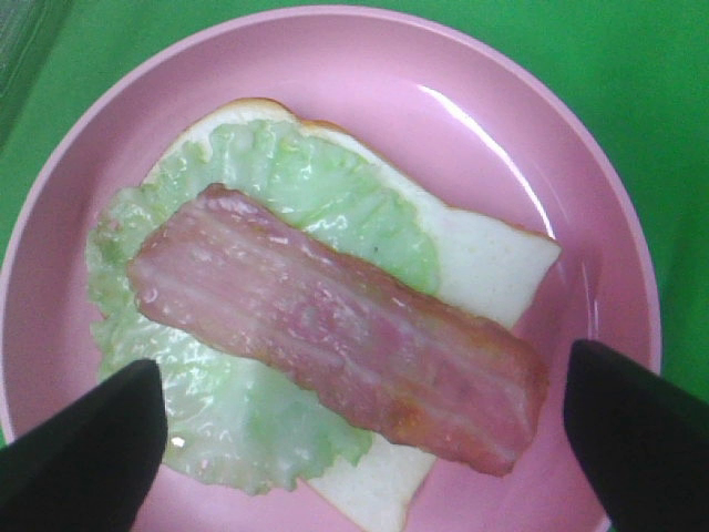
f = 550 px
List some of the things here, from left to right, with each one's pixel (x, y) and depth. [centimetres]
- green lettuce leaf: [235, 421], 17.3 cm
- bacon slice: [399, 362], 16.9 cm
- pink plate: [449, 110], 20.1 cm
- white bread slice: [491, 267], 17.9 cm

